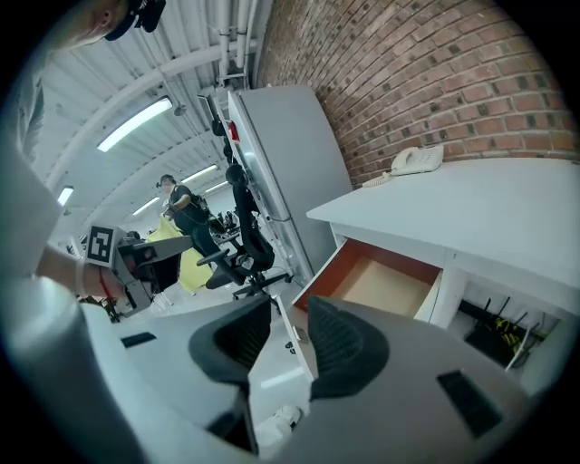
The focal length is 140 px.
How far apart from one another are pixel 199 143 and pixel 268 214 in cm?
310.1

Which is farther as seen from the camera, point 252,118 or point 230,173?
point 230,173

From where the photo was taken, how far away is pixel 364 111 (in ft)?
1.791

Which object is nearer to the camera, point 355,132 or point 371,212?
point 371,212

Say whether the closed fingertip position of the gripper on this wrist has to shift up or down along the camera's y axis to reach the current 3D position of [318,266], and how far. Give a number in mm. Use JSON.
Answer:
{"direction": "down", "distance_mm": 185}

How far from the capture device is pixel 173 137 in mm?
1977

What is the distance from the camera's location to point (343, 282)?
0.431 m

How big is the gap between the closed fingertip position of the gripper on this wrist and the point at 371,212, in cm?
20.9

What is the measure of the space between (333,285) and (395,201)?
318 millimetres

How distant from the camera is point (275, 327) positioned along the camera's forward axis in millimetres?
883

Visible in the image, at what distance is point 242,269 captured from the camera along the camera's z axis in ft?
3.027

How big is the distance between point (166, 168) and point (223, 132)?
321.8cm

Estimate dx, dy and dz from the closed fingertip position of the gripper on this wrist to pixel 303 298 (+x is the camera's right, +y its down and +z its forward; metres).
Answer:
(0.053, 0.160, 0.296)

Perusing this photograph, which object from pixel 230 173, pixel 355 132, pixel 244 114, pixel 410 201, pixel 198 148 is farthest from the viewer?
pixel 198 148

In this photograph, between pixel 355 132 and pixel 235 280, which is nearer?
pixel 355 132

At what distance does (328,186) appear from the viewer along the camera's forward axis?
0.804 meters

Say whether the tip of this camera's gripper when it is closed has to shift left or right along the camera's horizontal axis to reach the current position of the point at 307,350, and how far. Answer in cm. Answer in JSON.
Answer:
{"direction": "right", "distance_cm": 4.5}

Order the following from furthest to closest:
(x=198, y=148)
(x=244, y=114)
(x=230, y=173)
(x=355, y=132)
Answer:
(x=198, y=148)
(x=230, y=173)
(x=355, y=132)
(x=244, y=114)

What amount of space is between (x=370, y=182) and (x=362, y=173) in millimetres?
468

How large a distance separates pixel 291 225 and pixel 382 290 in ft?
1.806

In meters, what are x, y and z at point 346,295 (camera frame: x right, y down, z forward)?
(0.181, 0.204, 0.385)

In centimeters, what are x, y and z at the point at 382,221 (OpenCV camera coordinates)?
(13.4, -1.3, 17.3)

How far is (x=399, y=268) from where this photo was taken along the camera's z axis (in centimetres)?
29.7

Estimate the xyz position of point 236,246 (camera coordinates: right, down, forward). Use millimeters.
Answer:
(-547, 171, 1374)

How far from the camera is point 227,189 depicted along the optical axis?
526.7cm

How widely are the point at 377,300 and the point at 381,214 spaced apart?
0.823 feet

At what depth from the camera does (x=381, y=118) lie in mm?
492
